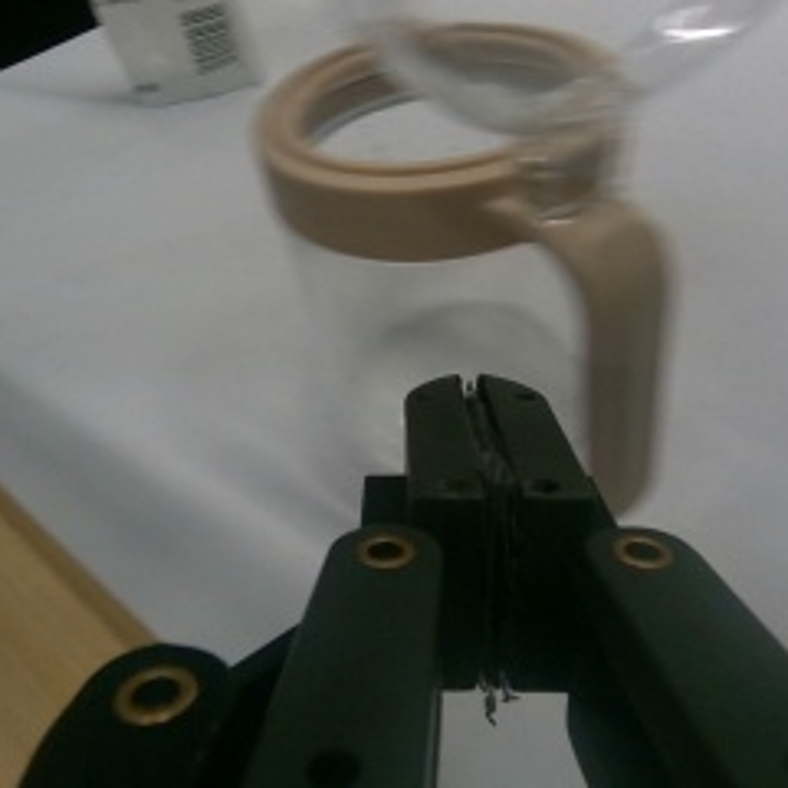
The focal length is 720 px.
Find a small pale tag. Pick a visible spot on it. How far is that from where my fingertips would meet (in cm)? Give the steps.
Where the fingertips would meet: at (465, 434), depth: about 11.2 cm
Small pale tag: at (182, 41), depth: about 37.6 cm
Ahead = object depth - fingertip depth = 37.6 - 11.2 = 26.4 cm
Right of the fingertips: about -12.9 cm
Down from the fingertips: about -19.3 cm
Distance = sqrt(ahead^2 + right^2 + down^2) = sqrt(26.4^2 + (-12.9)^2 + (-19.3)^2) = 35.2 cm
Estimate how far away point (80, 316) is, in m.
0.271
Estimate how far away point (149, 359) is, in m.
0.249
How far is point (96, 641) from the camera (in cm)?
17.7
